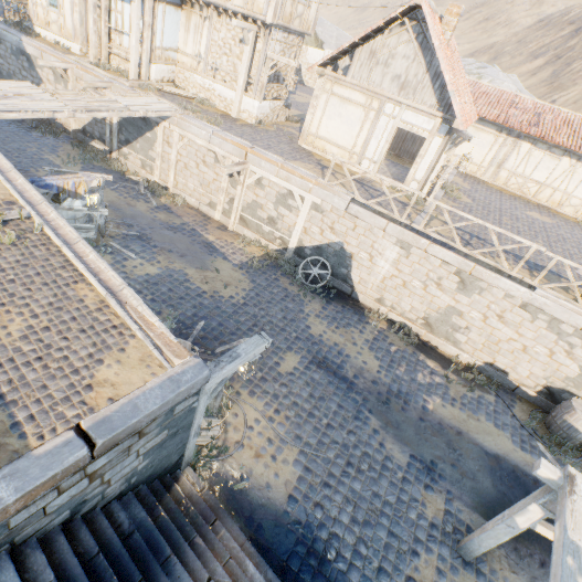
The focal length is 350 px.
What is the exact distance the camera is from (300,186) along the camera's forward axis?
12.4 m

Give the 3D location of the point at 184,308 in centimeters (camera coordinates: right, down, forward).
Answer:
(-316, 50, 1041)

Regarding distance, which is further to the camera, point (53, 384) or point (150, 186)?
point (150, 186)

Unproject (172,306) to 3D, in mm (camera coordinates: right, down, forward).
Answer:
(-3496, 432, 10332)

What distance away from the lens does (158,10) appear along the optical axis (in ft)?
47.4

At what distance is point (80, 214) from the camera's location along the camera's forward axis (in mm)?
10364

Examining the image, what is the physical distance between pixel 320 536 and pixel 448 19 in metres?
16.6

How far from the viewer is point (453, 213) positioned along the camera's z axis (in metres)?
14.2

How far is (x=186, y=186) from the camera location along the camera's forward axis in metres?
15.0

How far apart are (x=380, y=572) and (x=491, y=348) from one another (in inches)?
303

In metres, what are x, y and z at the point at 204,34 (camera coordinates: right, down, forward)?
(-3.97, -11.83, 15.39)

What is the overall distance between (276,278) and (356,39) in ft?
29.0

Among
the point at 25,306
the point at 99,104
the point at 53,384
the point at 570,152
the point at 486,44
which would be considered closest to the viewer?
the point at 53,384

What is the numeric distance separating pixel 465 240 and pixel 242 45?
12428mm

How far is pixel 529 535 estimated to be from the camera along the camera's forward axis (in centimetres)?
846

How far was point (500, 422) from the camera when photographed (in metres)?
10.9

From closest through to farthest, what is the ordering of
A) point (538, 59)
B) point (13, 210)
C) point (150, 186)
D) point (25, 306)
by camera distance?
1. point (25, 306)
2. point (13, 210)
3. point (150, 186)
4. point (538, 59)

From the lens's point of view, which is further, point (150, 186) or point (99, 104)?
point (150, 186)

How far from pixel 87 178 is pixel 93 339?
557 cm

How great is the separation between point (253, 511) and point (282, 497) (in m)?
0.65

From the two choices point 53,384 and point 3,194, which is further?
point 3,194

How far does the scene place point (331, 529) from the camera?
23.7 feet

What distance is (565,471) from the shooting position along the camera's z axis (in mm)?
6052
